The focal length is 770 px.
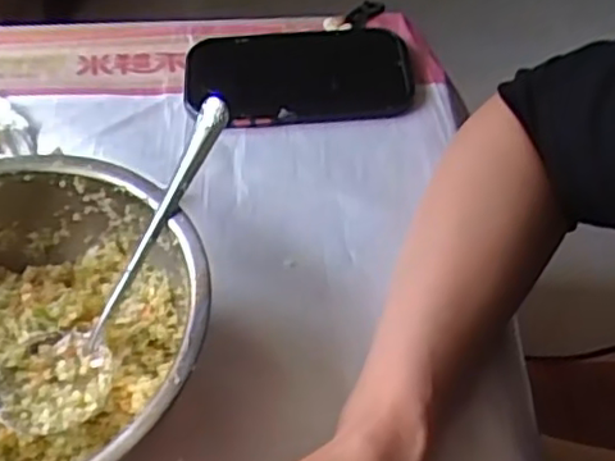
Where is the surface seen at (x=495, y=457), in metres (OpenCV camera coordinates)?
(0.092, 0.111, 0.377)

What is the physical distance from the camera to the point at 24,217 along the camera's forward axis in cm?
42.3

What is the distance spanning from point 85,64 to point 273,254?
234mm

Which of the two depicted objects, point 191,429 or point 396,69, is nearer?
point 191,429

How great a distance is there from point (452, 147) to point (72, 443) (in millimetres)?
254

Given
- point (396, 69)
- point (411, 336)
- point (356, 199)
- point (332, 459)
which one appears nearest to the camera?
point (332, 459)

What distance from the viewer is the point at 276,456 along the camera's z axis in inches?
15.09

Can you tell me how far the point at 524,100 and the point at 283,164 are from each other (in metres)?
0.15

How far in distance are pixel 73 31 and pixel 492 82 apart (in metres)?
1.60

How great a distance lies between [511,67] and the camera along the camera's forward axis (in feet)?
6.67

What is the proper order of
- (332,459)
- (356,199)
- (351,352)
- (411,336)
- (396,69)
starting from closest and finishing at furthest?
(332,459), (411,336), (351,352), (356,199), (396,69)

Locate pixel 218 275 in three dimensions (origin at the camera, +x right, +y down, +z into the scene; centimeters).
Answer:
(-5.0, 2.6, 43.4)

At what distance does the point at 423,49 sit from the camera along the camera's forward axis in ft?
1.84

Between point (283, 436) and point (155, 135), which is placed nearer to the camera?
point (283, 436)

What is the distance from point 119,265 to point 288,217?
0.347ft

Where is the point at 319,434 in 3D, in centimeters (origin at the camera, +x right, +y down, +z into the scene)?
(0.6, 10.3, 39.0)

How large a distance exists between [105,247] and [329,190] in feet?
0.47

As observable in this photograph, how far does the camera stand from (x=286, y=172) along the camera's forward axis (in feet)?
1.62

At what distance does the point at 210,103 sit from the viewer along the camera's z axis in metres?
0.37

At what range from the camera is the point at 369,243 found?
46.0 cm

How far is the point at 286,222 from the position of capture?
466mm

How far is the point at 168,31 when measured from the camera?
1.920ft

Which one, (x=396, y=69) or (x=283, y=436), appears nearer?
(x=283, y=436)
